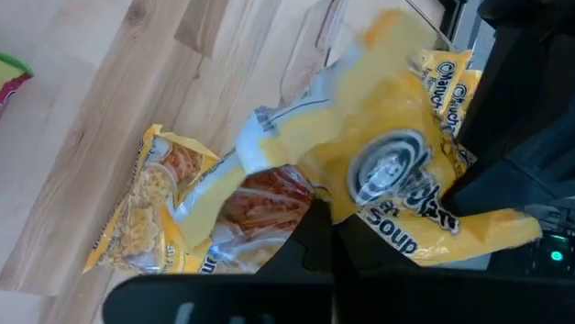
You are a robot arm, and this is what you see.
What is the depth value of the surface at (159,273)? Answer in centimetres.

Close to 28.6 cm.

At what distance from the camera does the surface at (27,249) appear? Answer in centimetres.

Roughly 25.1 cm from the viewpoint.

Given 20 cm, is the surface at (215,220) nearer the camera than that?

Yes.

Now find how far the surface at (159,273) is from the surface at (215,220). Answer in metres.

About 0.215 m, straight-line.

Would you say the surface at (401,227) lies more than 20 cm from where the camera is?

No.

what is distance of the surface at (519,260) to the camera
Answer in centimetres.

Roughly 209.6 cm from the viewpoint.

